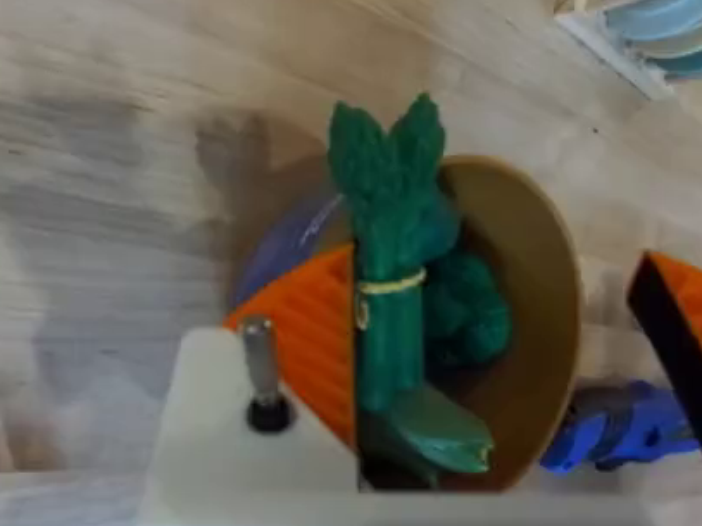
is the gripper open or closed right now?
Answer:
The gripper is open, with its two orange fingers spread apart.
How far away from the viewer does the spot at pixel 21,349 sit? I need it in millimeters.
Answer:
Somewhere near 237mm.
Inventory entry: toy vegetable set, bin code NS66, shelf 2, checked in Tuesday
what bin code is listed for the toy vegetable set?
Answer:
Bin code NS66
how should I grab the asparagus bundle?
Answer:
Grip it around the stalks rather than by the tips, and lift it straight up out of the bowl.
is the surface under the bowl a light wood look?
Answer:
Yes, it's a pale wood-grain surface.
